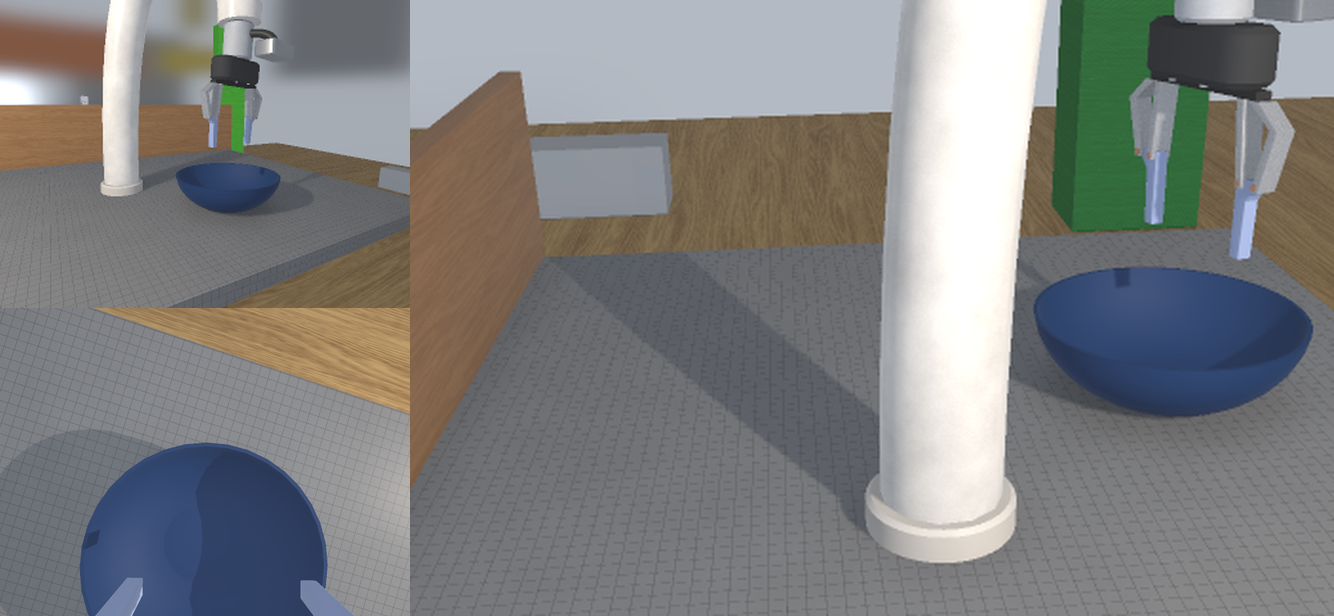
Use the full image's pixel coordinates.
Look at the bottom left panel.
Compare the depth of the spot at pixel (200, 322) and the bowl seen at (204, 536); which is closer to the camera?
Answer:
The bowl seen at (204, 536).
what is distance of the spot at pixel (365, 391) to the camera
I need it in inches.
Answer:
42.0 inches.
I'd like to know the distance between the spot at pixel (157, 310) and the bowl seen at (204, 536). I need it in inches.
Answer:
41.6 inches.
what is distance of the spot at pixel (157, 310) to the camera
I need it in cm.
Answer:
103.1 centimeters.
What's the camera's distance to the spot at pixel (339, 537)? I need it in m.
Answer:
0.266 meters.
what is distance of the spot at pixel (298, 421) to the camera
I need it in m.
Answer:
0.265 meters.
